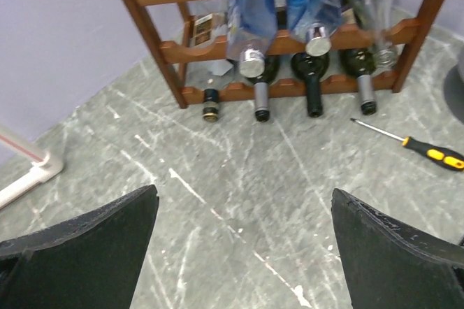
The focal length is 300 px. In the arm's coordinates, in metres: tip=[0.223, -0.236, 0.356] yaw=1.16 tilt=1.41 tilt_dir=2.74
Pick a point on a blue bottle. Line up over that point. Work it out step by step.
Blue bottle: at (313, 5)
Spot straight below the gripper: (274, 286)
Gap right in the picture ≈ 0.074 m
Gap up in the picture ≈ 0.357 m
Picture right, in the arm's axes = (cos(yaw), sin(yaw)) = (cos(1.16), sin(1.16)) = (0.399, 0.917)
Picture up, in the arm's axes = (-sin(yaw), cos(yaw)) = (-0.917, 0.399)
Move = gap right * picture right + gap up * picture up = 0.074 * (0.399, 0.917) + 0.357 * (-0.917, 0.399) = (-0.298, 0.210) m
Target = tip + move = (0.223, -0.236) + (-0.298, 0.210) = (-0.075, -0.026) m
Distance to move = sqrt((-0.298)^2 + 0.210^2) = 0.365 m
Lined up before the move (within 0.02 m)? 0.365 >= 0.02, so no
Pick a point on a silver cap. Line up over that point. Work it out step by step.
Silver cap: at (317, 36)
Spot straight below the gripper: (274, 286)
Gap right in the picture ≈ 0.074 m
Gap up in the picture ≈ 0.294 m
Picture right, in the arm's axes = (cos(yaw), sin(yaw)) = (cos(1.16), sin(1.16)) = (0.399, 0.917)
Picture up, in the arm's axes = (-sin(yaw), cos(yaw)) = (-0.917, 0.399)
Move = gap right * picture right + gap up * picture up = 0.074 * (0.399, 0.917) + 0.294 * (-0.917, 0.399) = (-0.240, 0.185) m
Target = tip + move = (0.223, -0.236) + (-0.240, 0.185) = (-0.017, -0.051) m
Distance to move = sqrt((-0.240)^2 + 0.185^2) = 0.303 m
Lined up before the move (within 0.02 m)? 0.303 >= 0.02, so no
